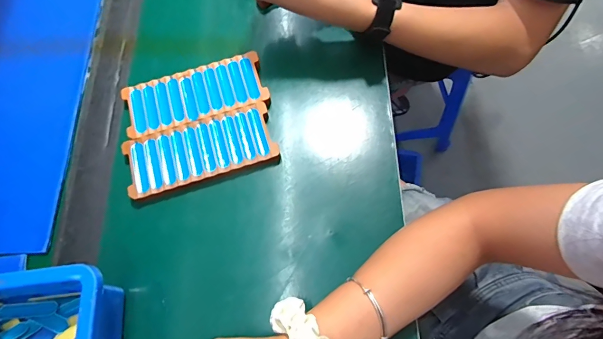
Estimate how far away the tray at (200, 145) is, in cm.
42.8
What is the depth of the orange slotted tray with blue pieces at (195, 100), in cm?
45.7
